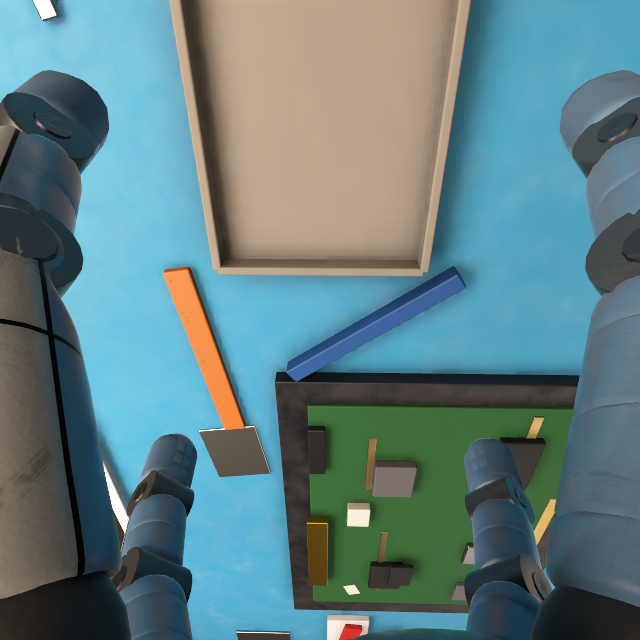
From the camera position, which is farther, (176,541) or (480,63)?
(480,63)

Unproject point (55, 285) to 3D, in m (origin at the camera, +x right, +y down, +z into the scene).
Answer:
(-0.037, -0.005, 0.061)

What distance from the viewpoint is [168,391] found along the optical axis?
51.1 centimetres

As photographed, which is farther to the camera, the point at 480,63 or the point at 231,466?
the point at 231,466

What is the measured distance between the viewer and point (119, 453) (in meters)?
0.578

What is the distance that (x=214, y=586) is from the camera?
0.791 meters

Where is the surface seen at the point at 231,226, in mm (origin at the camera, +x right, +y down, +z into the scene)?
(-76, -80, 380)

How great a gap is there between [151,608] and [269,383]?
1.297 ft

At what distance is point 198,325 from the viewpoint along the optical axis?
0.445 meters

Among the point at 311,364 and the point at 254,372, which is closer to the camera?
the point at 311,364

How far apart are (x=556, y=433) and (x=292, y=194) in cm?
39.8

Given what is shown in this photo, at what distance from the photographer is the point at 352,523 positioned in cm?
59.7

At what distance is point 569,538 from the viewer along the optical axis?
45mm

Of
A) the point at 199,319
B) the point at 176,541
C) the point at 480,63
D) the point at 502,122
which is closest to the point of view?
the point at 176,541

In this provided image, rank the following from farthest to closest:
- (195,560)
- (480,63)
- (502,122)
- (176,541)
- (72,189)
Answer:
(195,560) → (502,122) → (480,63) → (176,541) → (72,189)

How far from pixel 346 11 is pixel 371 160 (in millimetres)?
98

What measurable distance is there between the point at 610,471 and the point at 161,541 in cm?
12.3

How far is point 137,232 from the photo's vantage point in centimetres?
39.6

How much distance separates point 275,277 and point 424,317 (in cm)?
15.4

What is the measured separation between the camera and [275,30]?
0.298m

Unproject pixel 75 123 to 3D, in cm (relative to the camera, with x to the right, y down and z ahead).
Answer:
(-4.9, -4.0, 8.9)

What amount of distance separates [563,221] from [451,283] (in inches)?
4.20

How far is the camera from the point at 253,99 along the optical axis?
12.69 inches
